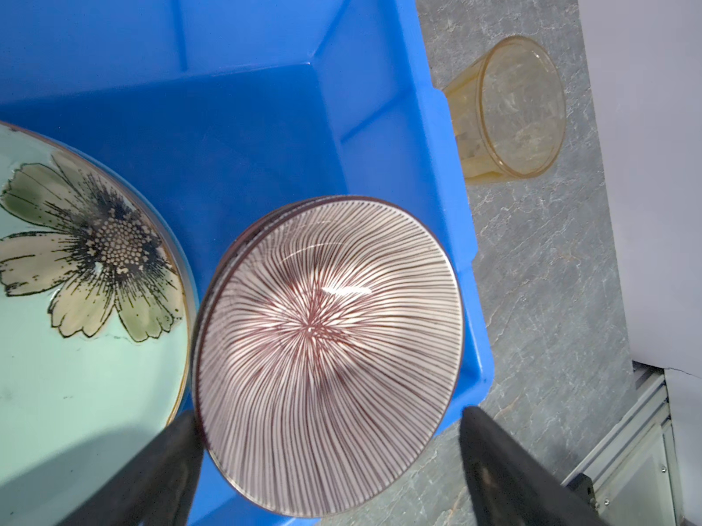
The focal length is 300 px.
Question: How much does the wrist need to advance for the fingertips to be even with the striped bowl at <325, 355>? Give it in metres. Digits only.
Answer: 0.056

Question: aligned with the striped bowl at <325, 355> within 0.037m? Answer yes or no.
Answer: yes

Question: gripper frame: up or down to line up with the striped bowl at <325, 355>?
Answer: down

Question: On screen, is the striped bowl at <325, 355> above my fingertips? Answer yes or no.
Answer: yes

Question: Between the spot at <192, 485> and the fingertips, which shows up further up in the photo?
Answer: the fingertips

